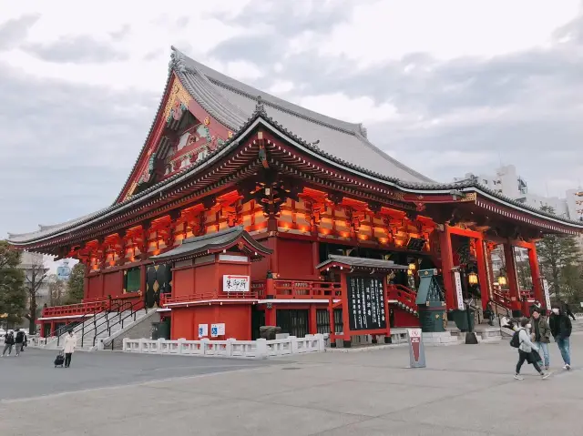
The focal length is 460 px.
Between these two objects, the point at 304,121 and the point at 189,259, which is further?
the point at 304,121

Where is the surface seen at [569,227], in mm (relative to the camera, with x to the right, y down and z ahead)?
(18214, 596, 30188)

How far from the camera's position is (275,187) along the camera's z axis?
66.1 feet

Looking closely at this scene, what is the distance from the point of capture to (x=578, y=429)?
5066 mm

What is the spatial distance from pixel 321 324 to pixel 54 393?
1288 cm

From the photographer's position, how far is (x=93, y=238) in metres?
32.4

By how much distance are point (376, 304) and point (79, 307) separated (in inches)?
761

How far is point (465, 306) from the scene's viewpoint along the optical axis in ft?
68.6

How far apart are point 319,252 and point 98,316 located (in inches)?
550

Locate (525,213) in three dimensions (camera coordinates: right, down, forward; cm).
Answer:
(1328, -26, 2622)

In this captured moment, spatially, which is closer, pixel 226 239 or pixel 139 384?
pixel 139 384

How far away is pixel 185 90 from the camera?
27953 mm

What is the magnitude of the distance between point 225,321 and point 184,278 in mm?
3172

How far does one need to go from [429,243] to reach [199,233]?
14.3 meters

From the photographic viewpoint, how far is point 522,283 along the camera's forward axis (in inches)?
2179

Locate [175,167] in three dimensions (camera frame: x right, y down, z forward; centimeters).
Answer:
(-756, -332, 3002)

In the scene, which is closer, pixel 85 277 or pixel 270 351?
pixel 270 351

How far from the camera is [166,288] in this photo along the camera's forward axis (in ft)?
87.5

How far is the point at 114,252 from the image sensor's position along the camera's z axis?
32.6 meters

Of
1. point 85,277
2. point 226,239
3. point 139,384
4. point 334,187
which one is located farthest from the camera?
point 85,277

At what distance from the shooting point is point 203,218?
2530 cm

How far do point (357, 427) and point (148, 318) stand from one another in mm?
20135

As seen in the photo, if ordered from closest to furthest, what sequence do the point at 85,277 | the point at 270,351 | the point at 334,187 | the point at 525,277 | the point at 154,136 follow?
the point at 270,351 < the point at 334,187 < the point at 154,136 < the point at 85,277 < the point at 525,277
